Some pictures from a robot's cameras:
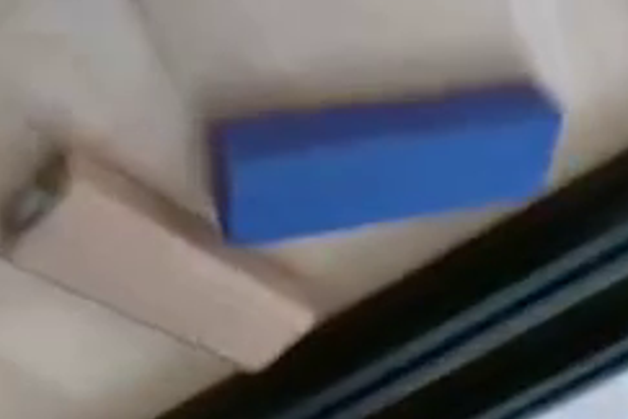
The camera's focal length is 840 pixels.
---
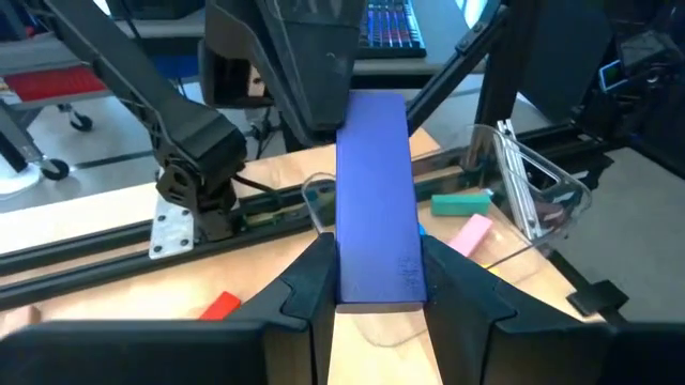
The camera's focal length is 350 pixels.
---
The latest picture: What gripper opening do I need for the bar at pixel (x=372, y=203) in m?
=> 0.023 m
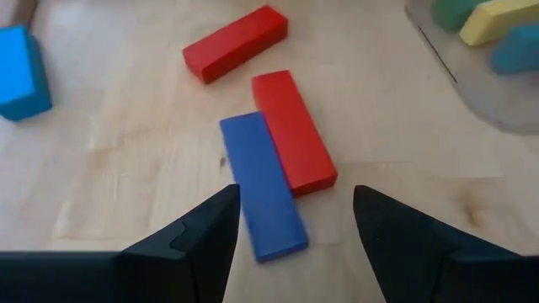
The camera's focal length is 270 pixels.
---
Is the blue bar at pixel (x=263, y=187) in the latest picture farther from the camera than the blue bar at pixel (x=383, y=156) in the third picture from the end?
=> No
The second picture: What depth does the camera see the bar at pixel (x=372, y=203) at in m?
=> 0.103 m
